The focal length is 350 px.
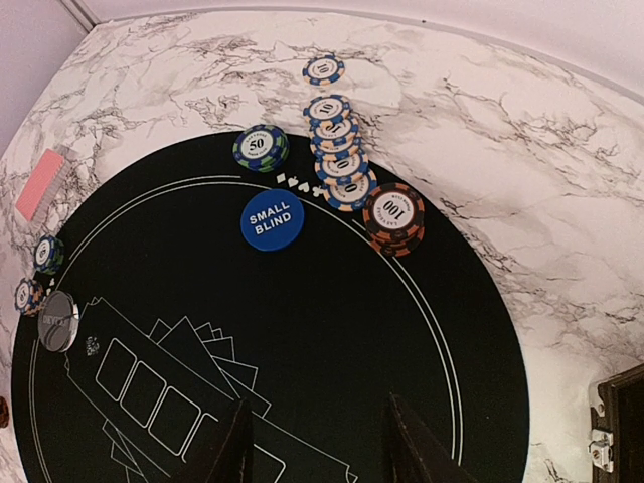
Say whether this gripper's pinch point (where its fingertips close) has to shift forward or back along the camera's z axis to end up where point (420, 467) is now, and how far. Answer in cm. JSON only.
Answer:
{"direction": "back", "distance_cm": 3.5}

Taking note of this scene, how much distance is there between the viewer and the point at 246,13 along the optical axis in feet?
1.21

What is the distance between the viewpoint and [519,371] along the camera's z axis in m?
0.18

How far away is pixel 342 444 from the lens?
193 millimetres

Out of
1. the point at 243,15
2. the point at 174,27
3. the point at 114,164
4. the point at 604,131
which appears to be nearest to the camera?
the point at 604,131

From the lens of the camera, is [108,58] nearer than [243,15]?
No

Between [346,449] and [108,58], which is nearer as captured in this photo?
[346,449]

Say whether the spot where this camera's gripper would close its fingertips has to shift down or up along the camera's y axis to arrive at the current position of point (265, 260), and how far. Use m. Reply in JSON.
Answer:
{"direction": "up", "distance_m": 0.037}

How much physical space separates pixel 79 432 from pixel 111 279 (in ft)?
0.48

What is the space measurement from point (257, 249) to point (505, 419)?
20.6cm

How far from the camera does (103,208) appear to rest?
304 mm

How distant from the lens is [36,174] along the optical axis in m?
0.34

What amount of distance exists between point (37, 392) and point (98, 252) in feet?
0.55

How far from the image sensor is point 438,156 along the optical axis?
0.811ft

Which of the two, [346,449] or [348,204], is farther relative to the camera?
[348,204]

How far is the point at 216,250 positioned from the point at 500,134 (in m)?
0.24

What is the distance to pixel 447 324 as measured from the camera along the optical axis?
20.5 centimetres

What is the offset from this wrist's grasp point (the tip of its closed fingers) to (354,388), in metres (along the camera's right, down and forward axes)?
(0.025, 0.042, 0.110)

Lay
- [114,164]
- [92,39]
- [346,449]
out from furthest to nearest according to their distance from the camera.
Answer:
[92,39] > [114,164] > [346,449]

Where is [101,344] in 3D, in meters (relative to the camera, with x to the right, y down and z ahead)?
(-0.184, 0.091, 0.254)

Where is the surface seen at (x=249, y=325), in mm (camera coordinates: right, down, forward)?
(-45, 59, 232)

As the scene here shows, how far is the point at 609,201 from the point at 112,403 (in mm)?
434

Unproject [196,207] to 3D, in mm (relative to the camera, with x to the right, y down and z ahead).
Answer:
(-96, -26, 275)

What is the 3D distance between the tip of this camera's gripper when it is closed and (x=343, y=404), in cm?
12.1

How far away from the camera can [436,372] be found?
196mm

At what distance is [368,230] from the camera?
22.6 centimetres
